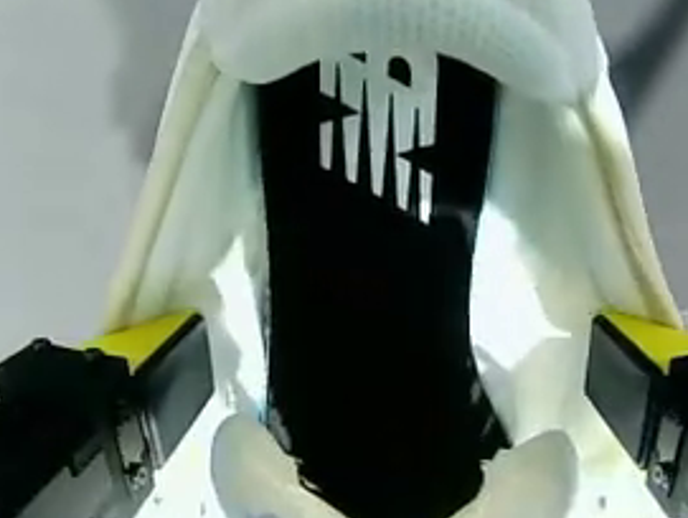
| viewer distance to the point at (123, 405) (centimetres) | 7.9 |
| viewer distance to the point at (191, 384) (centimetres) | 10.7 |
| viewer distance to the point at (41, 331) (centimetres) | 20.4 |
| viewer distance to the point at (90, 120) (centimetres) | 16.8 |
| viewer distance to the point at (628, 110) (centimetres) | 16.5 |
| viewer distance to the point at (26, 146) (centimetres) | 17.2 |
